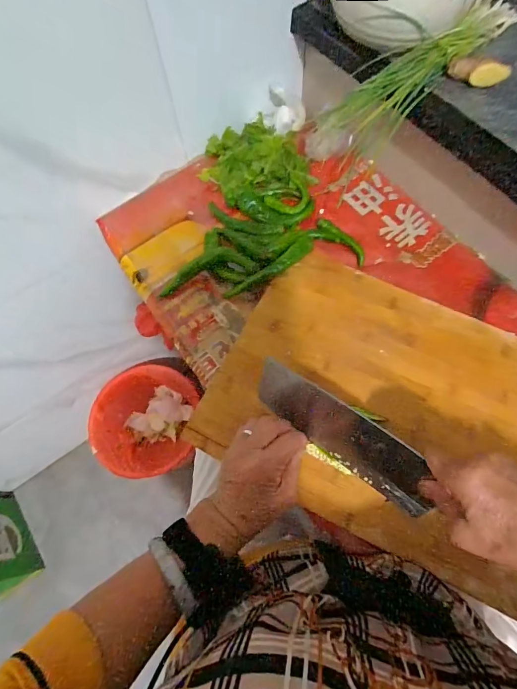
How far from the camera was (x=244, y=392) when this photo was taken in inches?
16.43

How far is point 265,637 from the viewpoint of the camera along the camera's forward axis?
20.9 cm

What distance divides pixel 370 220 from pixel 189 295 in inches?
11.18

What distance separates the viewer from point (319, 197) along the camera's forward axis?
1.786ft

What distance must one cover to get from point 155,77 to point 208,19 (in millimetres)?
93

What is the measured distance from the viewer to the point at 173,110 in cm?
52.8

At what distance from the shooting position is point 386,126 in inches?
17.58

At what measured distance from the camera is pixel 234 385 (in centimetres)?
42.4

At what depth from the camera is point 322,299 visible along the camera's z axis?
0.459 meters

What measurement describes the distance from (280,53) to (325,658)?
700mm

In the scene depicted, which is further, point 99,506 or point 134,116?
point 99,506

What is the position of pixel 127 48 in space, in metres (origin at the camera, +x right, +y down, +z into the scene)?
(-0.153, -0.348, 0.462)

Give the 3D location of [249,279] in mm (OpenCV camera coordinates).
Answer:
(-11, -84, 486)

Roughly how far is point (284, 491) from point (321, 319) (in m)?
0.212

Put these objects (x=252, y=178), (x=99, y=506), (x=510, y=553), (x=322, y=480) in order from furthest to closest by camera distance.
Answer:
(x=99, y=506) → (x=252, y=178) → (x=322, y=480) → (x=510, y=553)

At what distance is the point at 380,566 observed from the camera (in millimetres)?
326

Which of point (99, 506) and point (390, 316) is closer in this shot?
point (390, 316)

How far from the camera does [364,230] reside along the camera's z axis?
1.723 feet

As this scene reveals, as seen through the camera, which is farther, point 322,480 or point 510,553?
point 322,480

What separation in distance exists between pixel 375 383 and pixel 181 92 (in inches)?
18.25

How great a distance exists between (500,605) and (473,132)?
1.633ft

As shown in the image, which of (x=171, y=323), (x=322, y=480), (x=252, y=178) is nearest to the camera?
(x=322, y=480)

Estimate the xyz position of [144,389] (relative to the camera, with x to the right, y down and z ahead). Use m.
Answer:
(-0.289, 0.118, 0.929)
